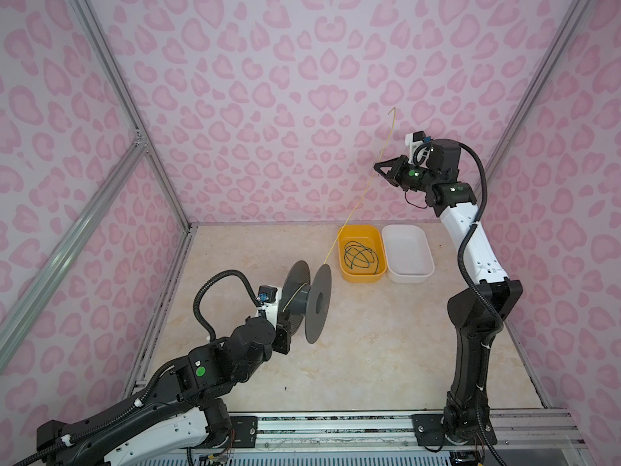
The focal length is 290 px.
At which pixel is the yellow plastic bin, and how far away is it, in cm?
(362, 257), 111.8 cm
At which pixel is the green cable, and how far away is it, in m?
(357, 254), 1.108 m
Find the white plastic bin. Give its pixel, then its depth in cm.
(405, 245), 118.6 cm
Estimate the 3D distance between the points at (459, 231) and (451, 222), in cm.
3.2
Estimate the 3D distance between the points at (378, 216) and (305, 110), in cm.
54.2
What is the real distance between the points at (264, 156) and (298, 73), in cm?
28.8
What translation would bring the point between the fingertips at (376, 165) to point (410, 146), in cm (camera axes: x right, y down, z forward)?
7.0, -2.9, -7.4
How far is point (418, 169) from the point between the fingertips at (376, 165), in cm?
13.7
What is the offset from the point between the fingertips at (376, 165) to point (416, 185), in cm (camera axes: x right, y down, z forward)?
7.8, 7.9, -10.1
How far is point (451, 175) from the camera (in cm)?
65.7
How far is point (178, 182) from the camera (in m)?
1.106
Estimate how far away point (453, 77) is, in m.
0.844
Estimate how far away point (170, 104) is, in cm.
89.1
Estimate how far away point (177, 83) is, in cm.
85.0
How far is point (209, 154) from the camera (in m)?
1.026
